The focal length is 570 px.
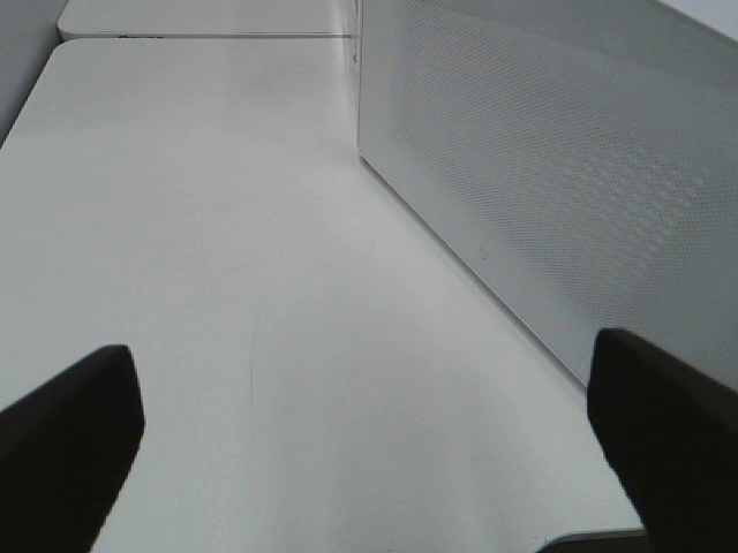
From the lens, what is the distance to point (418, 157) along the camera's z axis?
17.89 inches

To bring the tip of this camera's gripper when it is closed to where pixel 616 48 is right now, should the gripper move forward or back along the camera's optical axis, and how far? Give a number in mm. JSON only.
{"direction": "forward", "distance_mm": 146}

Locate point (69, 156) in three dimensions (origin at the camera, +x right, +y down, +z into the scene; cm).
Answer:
(-28.2, -9.1, 54.6)

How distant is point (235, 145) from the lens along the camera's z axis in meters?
0.56

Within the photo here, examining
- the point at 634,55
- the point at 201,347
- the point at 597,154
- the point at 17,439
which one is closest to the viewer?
the point at 17,439

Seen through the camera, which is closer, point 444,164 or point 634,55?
point 634,55

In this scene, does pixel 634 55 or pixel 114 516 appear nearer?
pixel 634 55

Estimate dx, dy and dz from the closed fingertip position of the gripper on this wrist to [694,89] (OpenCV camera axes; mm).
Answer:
(138, -100, 121)

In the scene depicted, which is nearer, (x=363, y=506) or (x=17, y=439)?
(x=17, y=439)

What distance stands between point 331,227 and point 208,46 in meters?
0.33

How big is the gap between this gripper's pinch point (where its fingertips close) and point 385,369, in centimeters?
29.0

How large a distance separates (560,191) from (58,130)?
0.49m

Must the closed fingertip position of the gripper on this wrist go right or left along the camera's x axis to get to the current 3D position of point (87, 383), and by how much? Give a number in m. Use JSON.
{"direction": "left", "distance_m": 0.049}

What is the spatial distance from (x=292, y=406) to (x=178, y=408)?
0.08 metres

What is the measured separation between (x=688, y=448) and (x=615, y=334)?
0.093 ft

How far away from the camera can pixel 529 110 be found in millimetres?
331

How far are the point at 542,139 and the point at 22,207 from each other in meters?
0.43

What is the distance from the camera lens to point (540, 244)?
1.215 ft

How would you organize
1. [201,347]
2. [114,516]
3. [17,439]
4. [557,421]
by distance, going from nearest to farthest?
[17,439] → [114,516] → [557,421] → [201,347]

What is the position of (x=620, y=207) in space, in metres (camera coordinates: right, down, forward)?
(0.134, -0.023, 0.302)

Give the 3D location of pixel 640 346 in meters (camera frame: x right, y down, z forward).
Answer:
(0.052, 0.018, 0.110)

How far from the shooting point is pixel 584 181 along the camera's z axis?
12.48 inches

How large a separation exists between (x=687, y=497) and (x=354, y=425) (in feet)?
1.00

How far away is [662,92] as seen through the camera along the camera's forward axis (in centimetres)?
25.5

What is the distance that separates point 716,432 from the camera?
8.3cm

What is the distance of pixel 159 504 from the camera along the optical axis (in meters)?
0.34

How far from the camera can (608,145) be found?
0.29 m
